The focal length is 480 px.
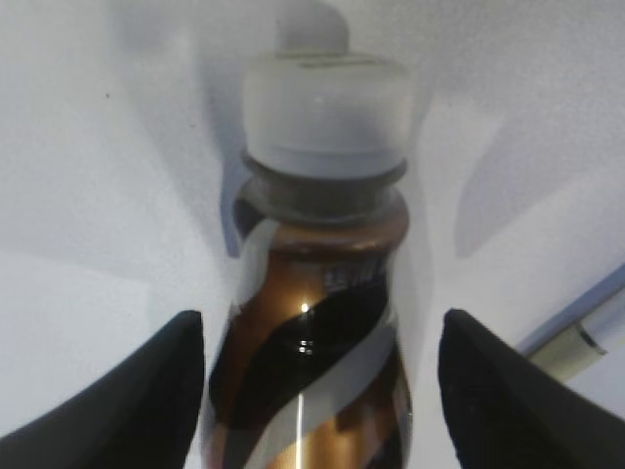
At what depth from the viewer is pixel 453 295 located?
0.146 m

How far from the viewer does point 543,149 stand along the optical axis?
0.397ft

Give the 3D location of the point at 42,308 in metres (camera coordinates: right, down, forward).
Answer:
(-0.083, 0.028, 0.148)

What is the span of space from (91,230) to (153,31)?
0.058 meters

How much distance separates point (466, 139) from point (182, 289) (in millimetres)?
91

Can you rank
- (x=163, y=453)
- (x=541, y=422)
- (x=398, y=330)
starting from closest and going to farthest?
(x=541, y=422) → (x=163, y=453) → (x=398, y=330)

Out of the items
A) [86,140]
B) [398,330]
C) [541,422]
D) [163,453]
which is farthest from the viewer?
[398,330]

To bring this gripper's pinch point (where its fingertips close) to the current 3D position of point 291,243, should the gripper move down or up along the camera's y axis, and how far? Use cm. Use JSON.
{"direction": "up", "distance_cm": 2.7}

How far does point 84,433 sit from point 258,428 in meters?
0.041

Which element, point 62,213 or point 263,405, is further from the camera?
point 62,213

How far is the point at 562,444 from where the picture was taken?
6.6 centimetres

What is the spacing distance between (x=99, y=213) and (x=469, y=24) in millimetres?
104

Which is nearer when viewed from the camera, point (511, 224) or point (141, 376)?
point (141, 376)

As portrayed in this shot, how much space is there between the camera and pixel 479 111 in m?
0.116

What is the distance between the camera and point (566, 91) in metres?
0.114

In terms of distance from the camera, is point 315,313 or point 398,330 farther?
point 398,330

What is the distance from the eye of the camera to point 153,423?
0.087m

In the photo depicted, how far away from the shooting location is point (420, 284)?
0.143 metres

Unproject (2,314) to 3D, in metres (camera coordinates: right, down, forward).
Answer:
(-0.096, 0.030, 0.149)

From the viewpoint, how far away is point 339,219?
0.305 feet

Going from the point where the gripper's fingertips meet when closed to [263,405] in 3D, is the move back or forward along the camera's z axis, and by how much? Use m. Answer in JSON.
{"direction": "back", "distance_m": 0.020}

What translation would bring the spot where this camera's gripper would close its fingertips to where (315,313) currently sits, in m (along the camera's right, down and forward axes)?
(-0.002, -0.013, -0.026)

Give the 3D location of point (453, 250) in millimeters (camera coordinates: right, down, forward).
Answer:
(40, 9, 137)

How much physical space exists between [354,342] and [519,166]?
64mm

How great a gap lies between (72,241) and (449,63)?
0.110 meters

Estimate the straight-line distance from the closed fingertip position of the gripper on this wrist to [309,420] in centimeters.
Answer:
2.4

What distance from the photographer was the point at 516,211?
0.428ft
